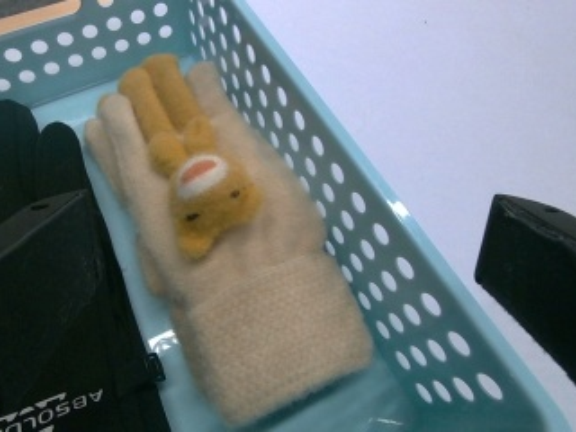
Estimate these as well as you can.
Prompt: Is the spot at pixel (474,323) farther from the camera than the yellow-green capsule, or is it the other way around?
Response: I can't answer that: there isn't a yellow-green capsule in the photo.

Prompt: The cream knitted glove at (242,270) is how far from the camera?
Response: ~16.3 centimeters

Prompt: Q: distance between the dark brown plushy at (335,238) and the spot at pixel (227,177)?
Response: I don't see the dark brown plushy anywhere in the frame.

